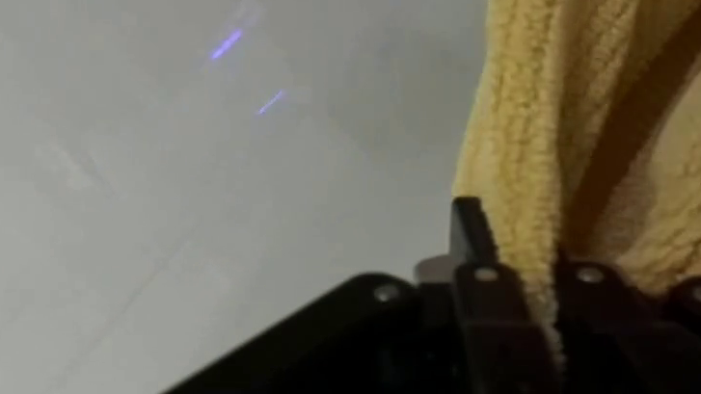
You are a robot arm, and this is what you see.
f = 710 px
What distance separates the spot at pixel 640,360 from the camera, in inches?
Its depth is about 3.8 in.
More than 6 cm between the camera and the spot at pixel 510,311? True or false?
True.
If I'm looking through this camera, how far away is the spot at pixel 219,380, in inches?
Close to 4.0 in.
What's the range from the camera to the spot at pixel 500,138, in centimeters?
Somewhere near 14.8 cm.
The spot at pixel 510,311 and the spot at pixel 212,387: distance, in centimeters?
About 4.7 cm apart.
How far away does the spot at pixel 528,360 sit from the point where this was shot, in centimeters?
Around 9.6 cm.
